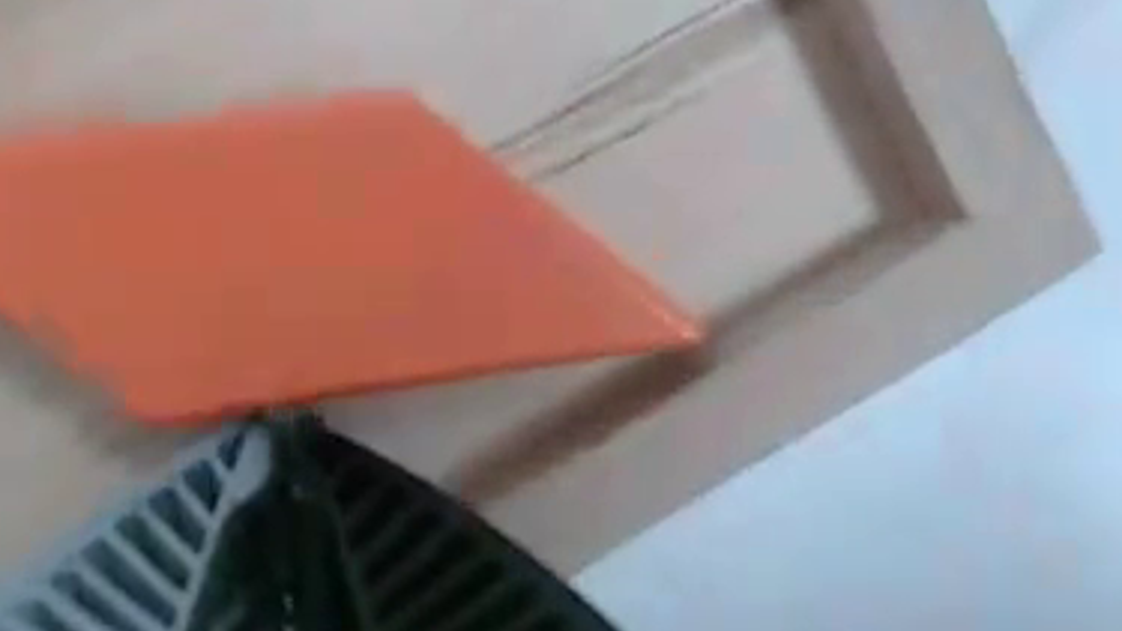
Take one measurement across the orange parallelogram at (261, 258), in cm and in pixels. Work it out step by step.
Actual size ≈ 2.6 cm
Endpoints: (243, 109), (280, 406)
Size in pixels = sqrt((280 - 243)^2 + (406 - 109)^2) = 299 px
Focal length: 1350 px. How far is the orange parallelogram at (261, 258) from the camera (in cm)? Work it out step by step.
Distance = focal length * actual size / size in pixels = 1350 * 2.6 / 299 = 11.7 cm
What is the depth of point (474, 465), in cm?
12.2
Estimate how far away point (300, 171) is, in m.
0.115
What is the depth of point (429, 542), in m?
0.104
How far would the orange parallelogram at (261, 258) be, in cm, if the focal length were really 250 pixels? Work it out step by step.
Distance = focal length * actual size / size in pixels = 250 * 2.6 / 299 = 2.2 cm
